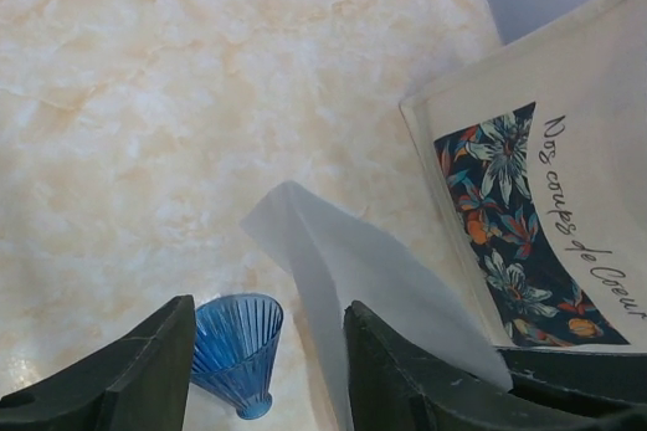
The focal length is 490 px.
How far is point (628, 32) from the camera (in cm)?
30.7
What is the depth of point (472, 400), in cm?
7.5
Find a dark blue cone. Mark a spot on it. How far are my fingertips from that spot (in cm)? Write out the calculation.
Where the fingertips would meet: at (266, 313), depth ≈ 14.9 cm
Dark blue cone: at (239, 327), depth ≈ 39.4 cm
Forward = object depth − fingertip depth = 39.4 − 14.9 = 24.5 cm
Right of the fingertips ≈ -2.1 cm
Down from the fingertips ≈ 4.3 cm
Total distance = √(forward² + right² + down²) = √(24.5² + (-2.1)² + 4.3²) = 25.0 cm
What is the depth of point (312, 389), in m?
0.435
